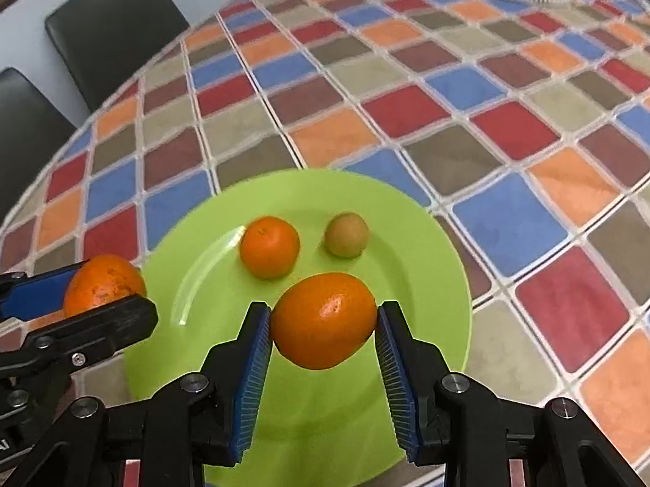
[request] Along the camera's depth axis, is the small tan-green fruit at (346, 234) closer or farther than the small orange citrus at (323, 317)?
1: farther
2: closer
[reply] 1
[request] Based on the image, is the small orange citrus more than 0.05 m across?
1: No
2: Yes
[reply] 1
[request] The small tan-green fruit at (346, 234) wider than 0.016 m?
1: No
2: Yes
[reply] 2
